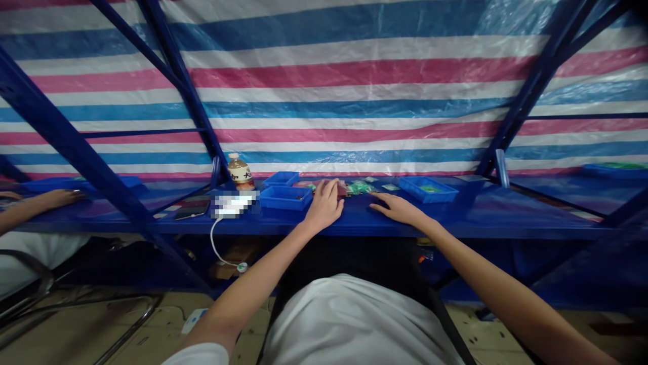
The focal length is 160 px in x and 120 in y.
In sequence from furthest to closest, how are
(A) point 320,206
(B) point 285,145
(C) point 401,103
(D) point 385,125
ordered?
1. (B) point 285,145
2. (D) point 385,125
3. (C) point 401,103
4. (A) point 320,206

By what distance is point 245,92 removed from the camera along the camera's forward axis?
60.0 centimetres

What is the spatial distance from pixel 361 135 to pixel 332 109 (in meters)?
0.18

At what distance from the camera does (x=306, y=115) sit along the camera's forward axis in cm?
65.0

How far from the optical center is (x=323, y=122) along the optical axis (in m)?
0.66

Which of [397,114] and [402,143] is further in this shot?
[402,143]

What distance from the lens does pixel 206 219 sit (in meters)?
0.45

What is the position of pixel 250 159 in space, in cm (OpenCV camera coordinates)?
(-34.5, -15.1, 75.0)

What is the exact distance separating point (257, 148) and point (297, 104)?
11.64 inches

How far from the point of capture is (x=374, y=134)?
67.6 centimetres

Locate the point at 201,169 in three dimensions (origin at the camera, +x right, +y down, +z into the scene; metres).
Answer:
(-0.599, -0.094, 0.781)

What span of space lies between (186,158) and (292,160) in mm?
504

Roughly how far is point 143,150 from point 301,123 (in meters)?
0.78

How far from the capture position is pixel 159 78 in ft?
1.78

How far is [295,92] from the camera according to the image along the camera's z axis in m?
0.59

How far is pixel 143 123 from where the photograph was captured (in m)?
0.68

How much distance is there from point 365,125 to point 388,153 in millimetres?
197

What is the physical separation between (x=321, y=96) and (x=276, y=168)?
42.8 centimetres

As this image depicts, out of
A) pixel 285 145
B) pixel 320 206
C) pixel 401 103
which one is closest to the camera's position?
pixel 320 206

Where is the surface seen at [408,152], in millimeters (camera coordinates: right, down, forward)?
(380, -183, 705)

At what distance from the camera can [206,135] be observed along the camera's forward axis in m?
0.65

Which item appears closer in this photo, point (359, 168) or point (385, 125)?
point (385, 125)

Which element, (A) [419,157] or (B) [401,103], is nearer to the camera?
(B) [401,103]
